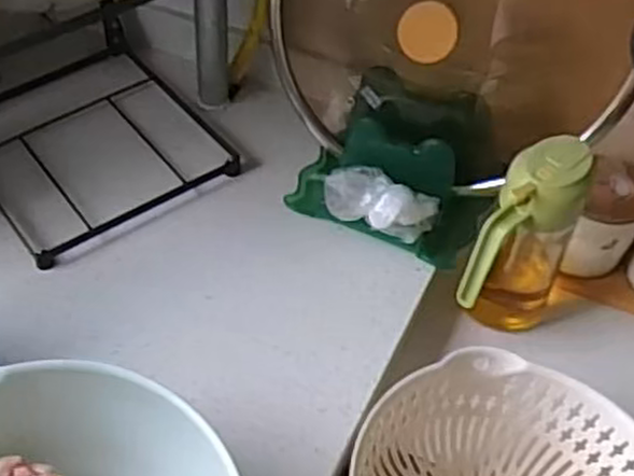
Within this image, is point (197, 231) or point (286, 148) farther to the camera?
point (286, 148)

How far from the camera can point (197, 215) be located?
2.485 ft

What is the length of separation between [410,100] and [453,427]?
0.30 m

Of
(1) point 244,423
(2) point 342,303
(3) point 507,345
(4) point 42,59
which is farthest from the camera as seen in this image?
(4) point 42,59

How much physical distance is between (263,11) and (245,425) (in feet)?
1.36

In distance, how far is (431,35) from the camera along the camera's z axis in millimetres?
670

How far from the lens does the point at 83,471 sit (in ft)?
1.79

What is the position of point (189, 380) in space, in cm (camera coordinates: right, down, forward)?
(-10.3, 11.6, 62.7)

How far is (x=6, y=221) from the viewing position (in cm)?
72.0

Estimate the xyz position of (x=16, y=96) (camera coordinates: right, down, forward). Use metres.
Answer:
(-0.352, -0.167, 0.897)

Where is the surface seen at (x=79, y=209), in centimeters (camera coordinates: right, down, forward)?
(-23.1, -2.8, 74.5)

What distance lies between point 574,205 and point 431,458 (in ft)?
0.75

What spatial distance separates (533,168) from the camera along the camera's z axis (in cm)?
64.9

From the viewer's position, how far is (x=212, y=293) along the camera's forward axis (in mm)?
694

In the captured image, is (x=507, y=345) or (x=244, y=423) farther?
(x=507, y=345)

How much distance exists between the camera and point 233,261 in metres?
0.72

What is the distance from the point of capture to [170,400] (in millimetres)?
492

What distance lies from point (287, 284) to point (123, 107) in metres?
0.29

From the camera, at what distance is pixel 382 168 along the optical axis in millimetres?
737

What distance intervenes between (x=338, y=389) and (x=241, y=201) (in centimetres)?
22.8

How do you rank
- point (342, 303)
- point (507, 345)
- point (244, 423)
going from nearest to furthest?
point (244, 423), point (342, 303), point (507, 345)

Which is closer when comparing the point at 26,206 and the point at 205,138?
the point at 26,206

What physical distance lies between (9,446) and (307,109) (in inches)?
17.65
